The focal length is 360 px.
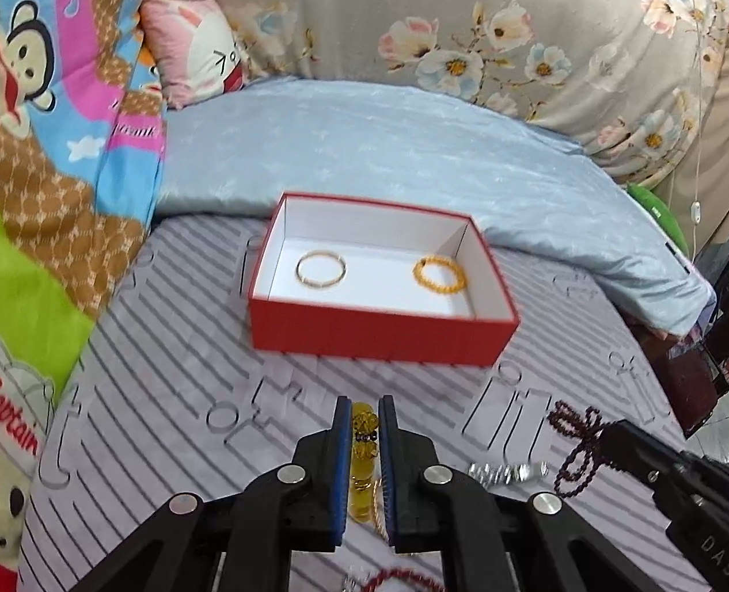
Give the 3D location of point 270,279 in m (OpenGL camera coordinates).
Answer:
(-0.096, 0.017, -0.355)

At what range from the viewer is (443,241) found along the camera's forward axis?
438mm

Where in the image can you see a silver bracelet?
(508, 473)

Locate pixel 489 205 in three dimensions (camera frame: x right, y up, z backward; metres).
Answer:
(0.196, 0.144, -0.523)

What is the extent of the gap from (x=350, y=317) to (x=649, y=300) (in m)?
0.613

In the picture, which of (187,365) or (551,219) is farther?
(551,219)

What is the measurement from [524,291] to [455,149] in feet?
1.445

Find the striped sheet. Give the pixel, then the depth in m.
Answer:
[163,389], 0.250 m

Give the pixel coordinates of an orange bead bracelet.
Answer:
(440, 275)

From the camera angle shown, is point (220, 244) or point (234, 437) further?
point (220, 244)

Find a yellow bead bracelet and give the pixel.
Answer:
(363,458)

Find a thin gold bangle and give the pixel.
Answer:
(322, 270)

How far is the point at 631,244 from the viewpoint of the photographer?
23.67 inches

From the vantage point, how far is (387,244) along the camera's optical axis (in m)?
0.439

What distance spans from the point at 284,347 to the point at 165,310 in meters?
0.132

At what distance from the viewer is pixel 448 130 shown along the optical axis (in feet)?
2.780

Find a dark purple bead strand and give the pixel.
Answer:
[574, 447]

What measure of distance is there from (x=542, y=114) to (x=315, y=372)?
1245 millimetres

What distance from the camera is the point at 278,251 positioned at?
39.1 cm

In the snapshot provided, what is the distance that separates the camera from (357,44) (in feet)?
2.998

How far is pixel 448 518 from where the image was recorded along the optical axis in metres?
0.059

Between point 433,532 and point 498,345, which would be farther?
point 498,345

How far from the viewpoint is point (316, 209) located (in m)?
0.404
